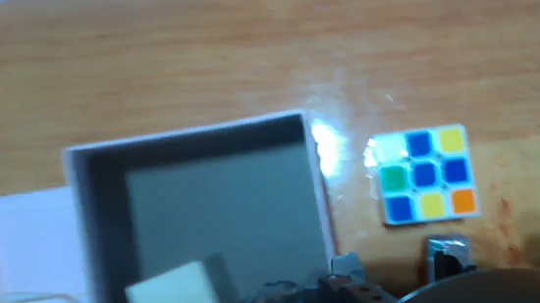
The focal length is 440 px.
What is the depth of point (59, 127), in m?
0.337
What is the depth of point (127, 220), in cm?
32.3
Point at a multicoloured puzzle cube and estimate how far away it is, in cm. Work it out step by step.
Position in the image: (428, 190)
Endpoints: (379, 181), (471, 169)
Size in pixels = √((471 − 379)² + (181 − 169)²) = 93 px
Actual size ≈ 5.5 cm
Distance = focal length × actual size ÷ size in pixels = 440 × 5.5 ÷ 93 = 26.0 cm
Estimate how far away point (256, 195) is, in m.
0.326
